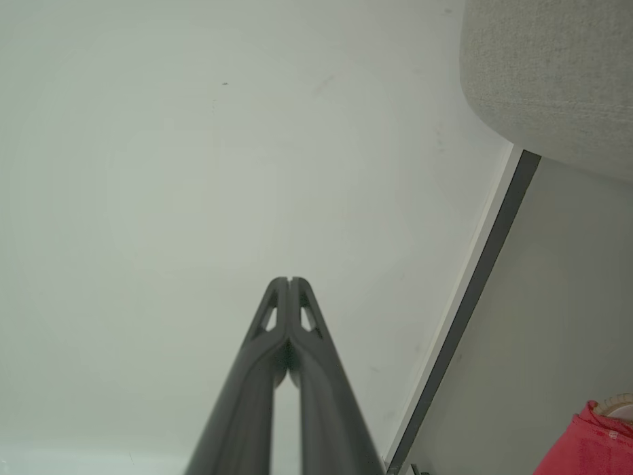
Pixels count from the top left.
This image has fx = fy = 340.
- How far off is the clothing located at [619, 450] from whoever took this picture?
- 31.9 centimeters
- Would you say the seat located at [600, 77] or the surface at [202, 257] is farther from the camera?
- the surface at [202, 257]
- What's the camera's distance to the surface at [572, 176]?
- 59.5 centimeters
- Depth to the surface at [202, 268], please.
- 67.2 centimeters
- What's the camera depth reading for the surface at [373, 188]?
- 64.3 centimeters
